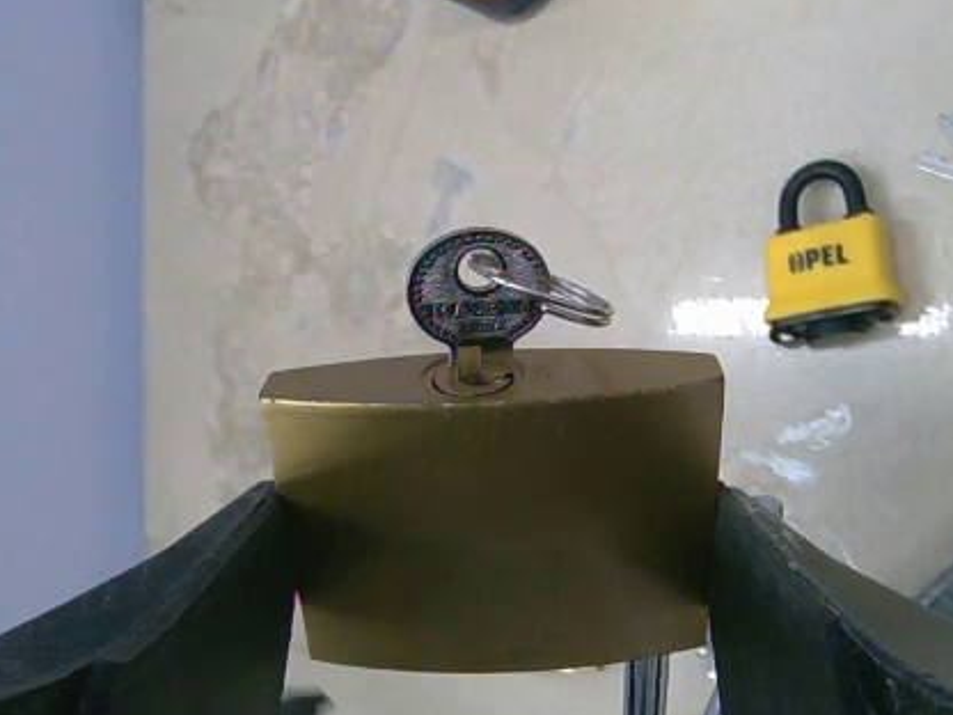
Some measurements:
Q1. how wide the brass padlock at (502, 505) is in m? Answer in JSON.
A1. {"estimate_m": 0.066}

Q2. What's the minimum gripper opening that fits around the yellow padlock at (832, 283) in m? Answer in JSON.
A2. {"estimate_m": 0.042}

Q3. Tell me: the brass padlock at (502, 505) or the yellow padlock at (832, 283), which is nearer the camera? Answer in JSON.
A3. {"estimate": "brass padlock"}

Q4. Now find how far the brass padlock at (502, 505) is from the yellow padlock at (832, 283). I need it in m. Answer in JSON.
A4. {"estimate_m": 0.238}

